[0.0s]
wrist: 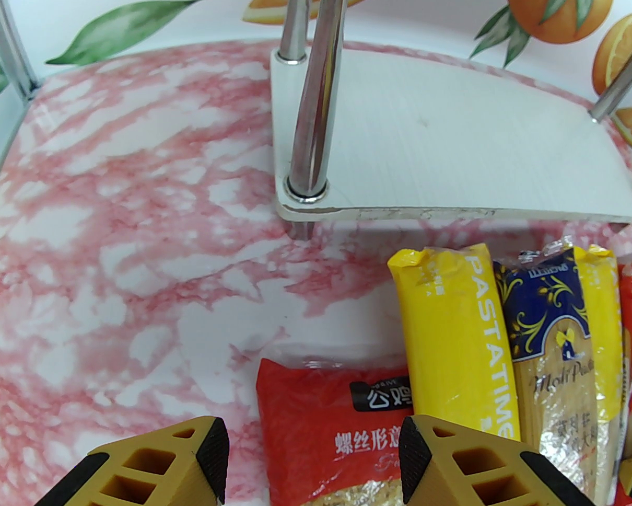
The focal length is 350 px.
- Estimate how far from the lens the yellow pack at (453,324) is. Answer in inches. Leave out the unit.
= 7.8
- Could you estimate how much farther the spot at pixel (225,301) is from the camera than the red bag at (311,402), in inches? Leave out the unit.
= 2.4
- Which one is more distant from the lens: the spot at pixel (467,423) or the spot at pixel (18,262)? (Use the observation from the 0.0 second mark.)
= spot at pixel (18,262)
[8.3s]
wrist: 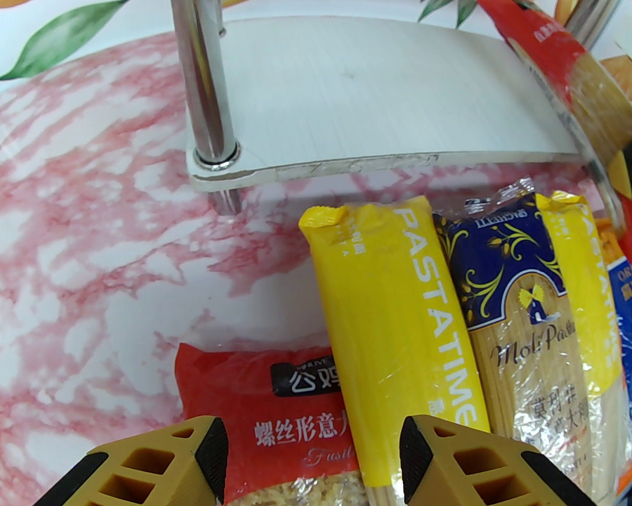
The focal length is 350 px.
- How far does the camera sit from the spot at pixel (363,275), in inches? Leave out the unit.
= 7.0
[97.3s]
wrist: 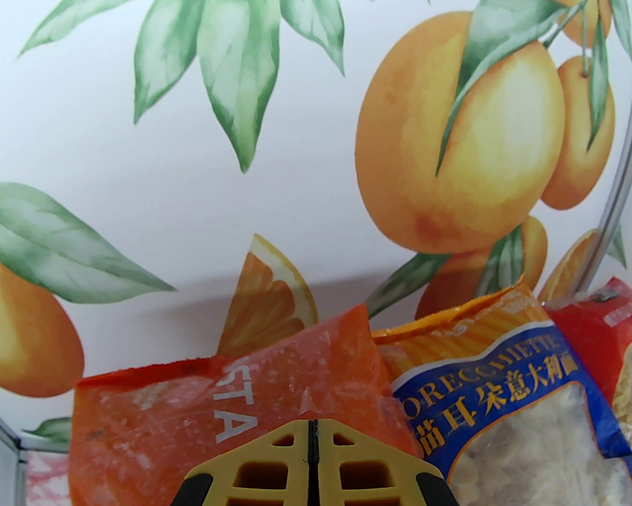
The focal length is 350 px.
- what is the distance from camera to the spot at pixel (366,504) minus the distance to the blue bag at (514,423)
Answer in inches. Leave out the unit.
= -3.1
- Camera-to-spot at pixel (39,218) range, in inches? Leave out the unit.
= 9.9
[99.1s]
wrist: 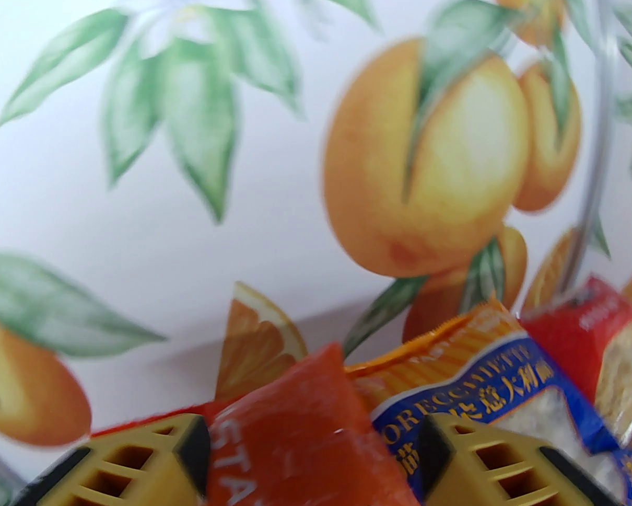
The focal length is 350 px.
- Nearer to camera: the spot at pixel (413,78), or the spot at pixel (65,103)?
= spot at pixel (65,103)
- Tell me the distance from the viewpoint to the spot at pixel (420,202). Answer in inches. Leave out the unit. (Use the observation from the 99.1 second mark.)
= 15.1
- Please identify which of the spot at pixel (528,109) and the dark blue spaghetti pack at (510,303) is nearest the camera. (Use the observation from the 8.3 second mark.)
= dark blue spaghetti pack at (510,303)
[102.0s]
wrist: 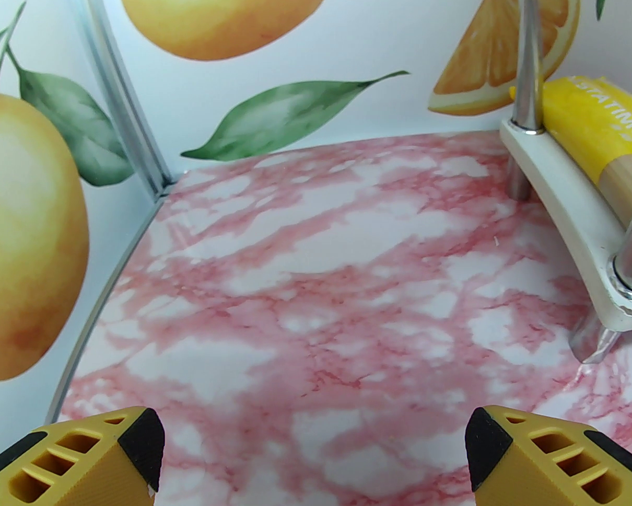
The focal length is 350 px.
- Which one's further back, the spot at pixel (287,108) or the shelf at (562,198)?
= spot at pixel (287,108)
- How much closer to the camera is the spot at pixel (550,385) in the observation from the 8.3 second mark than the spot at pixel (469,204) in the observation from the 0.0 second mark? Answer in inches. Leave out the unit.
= 3.8
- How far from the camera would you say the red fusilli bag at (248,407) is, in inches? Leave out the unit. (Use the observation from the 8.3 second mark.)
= 6.7
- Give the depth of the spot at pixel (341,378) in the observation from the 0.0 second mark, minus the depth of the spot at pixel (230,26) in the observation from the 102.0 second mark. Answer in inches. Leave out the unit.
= -4.7
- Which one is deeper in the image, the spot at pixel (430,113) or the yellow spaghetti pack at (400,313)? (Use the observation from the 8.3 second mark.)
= spot at pixel (430,113)
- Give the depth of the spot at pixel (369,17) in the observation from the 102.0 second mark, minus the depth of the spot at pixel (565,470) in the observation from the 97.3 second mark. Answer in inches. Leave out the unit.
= 8.3
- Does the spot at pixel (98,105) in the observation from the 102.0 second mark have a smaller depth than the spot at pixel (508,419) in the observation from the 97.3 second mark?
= No.
